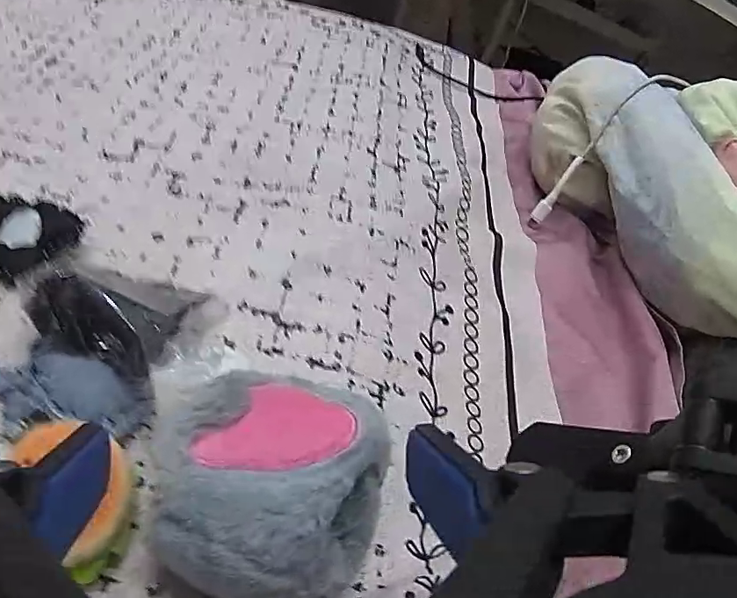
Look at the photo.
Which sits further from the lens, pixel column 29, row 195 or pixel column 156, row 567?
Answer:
Comparing how far pixel column 156, row 567 and pixel column 29, row 195 are from the camera, the farther is pixel column 29, row 195.
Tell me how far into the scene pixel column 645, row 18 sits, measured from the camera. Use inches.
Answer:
Along the camera's viewing axis, pixel column 645, row 18 is 40.8 inches out.
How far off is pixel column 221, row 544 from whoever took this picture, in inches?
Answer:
In this image, the depth of pixel column 221, row 544 is roughly 7.1 inches.
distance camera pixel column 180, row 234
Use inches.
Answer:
Pixel column 180, row 234 lies at roughly 13.7 inches from the camera.
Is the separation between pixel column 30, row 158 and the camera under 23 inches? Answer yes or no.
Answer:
Yes.
